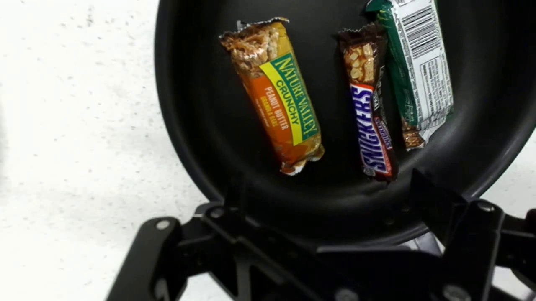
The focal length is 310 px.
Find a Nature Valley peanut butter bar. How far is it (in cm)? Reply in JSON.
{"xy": [257, 46], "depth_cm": 21.2}
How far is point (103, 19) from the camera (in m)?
0.212
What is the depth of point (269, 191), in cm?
26.6
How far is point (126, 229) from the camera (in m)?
0.272
